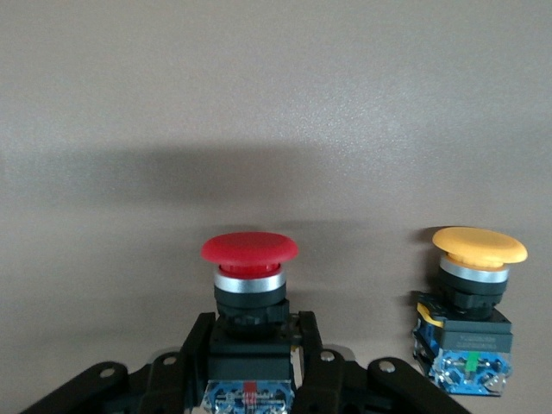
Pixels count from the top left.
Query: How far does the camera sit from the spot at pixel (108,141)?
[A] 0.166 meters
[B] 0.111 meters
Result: [A]
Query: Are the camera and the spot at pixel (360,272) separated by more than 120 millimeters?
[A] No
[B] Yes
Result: [B]
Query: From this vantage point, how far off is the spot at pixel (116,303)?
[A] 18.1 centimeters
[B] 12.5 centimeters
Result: [A]
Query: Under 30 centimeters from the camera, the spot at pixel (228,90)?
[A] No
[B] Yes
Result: [B]
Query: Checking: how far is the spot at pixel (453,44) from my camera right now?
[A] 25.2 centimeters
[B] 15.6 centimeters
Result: [B]
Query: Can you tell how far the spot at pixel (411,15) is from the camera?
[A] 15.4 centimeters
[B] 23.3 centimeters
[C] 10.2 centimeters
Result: [A]
